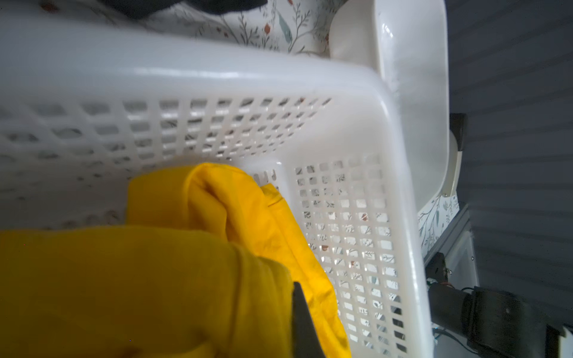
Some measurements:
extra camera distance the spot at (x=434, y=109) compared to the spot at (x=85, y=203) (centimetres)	16.4
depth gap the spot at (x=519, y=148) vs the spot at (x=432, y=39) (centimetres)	16.9
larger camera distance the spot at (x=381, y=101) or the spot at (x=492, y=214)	spot at (x=492, y=214)
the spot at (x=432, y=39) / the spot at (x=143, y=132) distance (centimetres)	33.8
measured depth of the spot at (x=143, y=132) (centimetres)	8.2
